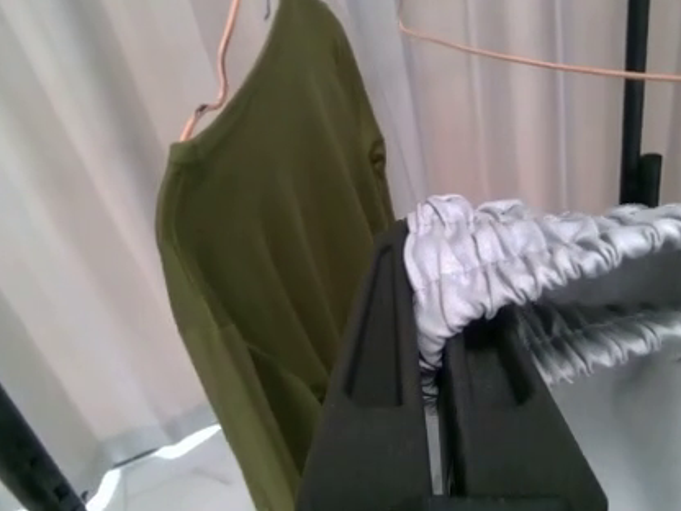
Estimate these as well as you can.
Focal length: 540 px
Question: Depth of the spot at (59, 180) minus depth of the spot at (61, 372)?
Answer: -0.161 meters

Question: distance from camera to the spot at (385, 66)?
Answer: 1.127 meters

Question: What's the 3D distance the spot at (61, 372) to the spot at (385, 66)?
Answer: 0.956 meters

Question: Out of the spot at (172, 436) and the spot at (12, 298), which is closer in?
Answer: The spot at (12, 298)

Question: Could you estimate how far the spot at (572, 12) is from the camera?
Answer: 1.267 meters

